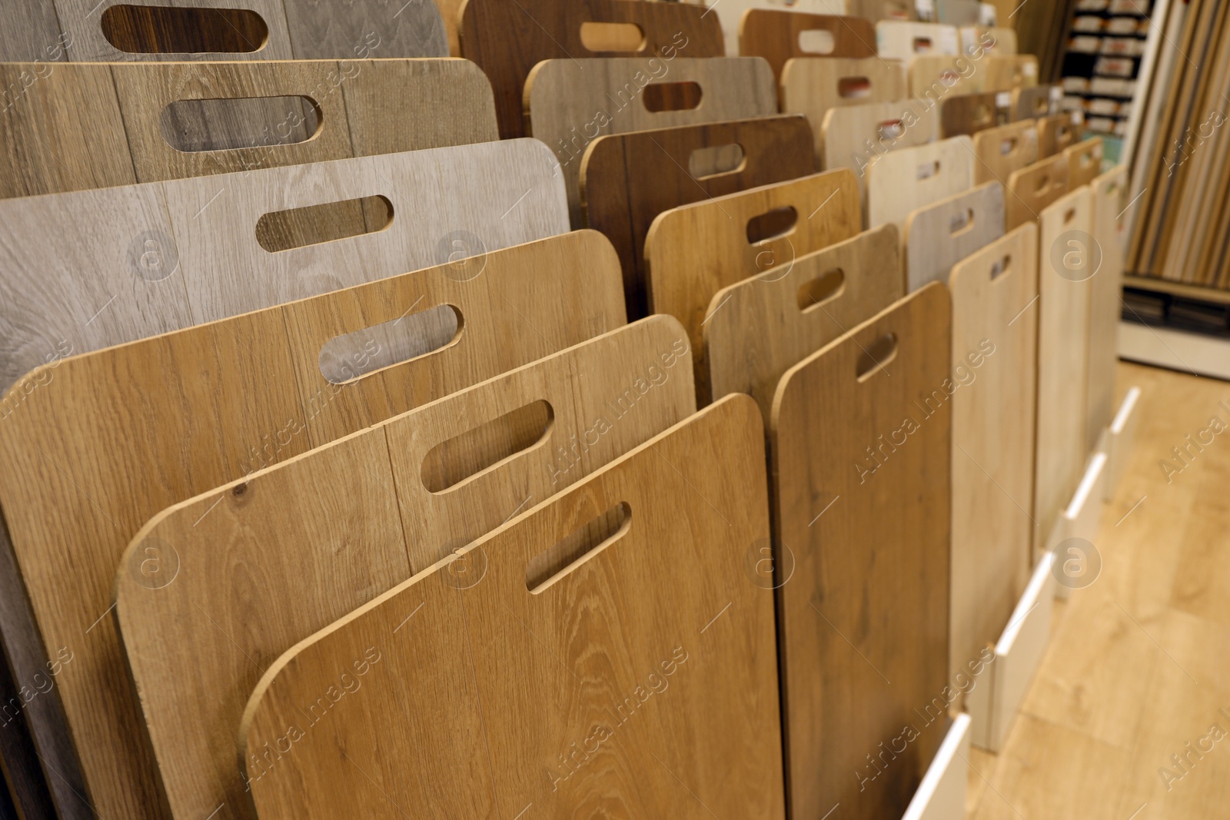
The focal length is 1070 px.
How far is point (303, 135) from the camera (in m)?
0.671
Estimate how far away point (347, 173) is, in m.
0.643
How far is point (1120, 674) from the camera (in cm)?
130.2
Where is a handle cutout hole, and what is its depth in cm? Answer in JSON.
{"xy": [237, 122], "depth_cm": 64.3}
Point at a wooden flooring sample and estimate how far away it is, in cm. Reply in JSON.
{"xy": [992, 440], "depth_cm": 117.6}
